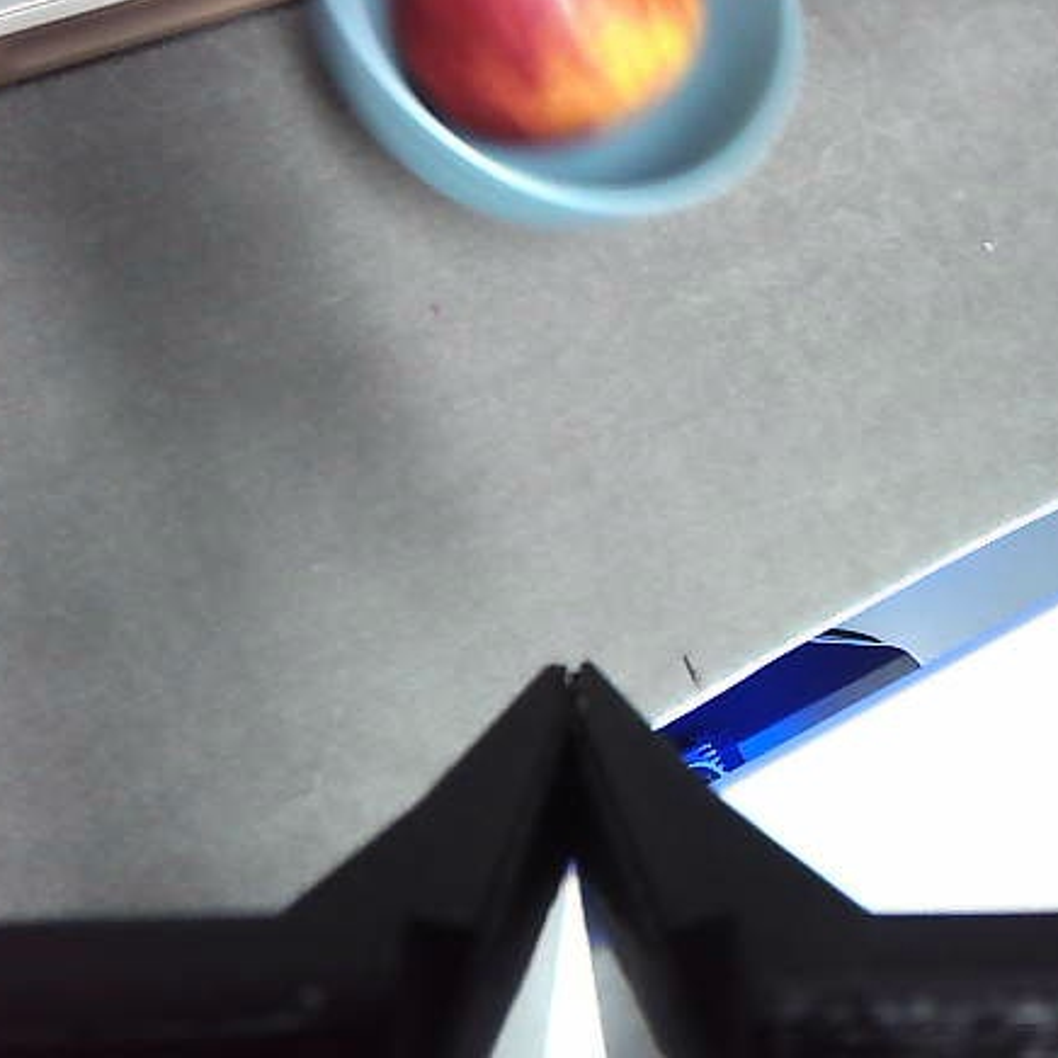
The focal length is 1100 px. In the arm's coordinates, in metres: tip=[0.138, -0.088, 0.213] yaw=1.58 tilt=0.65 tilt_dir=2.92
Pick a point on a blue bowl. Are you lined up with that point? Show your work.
Blue bowl: pixel (673, 158)
Spot straight below the gripper: (455, 766)
Gap right in the picture ≈ 0.057 m
Gap up in the picture ≈ 0.172 m
Picture right, in the arm's axes = (cos(yaw), sin(yaw)) = (cos(1.58), sin(1.58)) = (-0.009, 1.000)
Picture up, in the arm's axes = (-sin(yaw), cos(yaw)) = (-1.000, -0.009)
Move = gap right × picture right + gap up × picture up = 0.057 × (-0.009, 1.000) + 0.172 × (-1.000, -0.009) = (-0.173, 0.055) m
New position = tip + move = (0.138, -0.088) + (-0.173, 0.055) = (-0.035, -0.033) m
Distance to move = √((-0.173)² + 0.055²) = 0.182 m
Lined up (within 0.02 m)? 0.182 ≥ 0.02, so no
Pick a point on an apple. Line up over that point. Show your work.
Apple: pixel (547, 15)
Spot straight below the gripper: (455, 766)
Gap right in the picture ≈ 0.014 m
Gap up in the picture ≈ 0.188 m
Picture right, in the arm's axes = (cos(yaw), sin(yaw)) = (cos(1.58), sin(1.58)) = (-0.009, 1.000)
Picture up, in the arm's axes = (-sin(yaw), cos(yaw)) = (-1.000, -0.009)
Move = gap right × picture right + gap up × picture up = 0.014 × (-0.009, 1.000) + 0.188 × (-1.000, -0.009) = (-0.188, 0.012) m
New position = tip + move = (0.138, -0.088) + (-0.188, 0.012) = (-0.050, -0.076) m
Distance to move = √((-0.188)² + 0.012²) = 0.188 m
Lined up to begin with (within 0.02 m)? 0.188 ≥ 0.02, so no
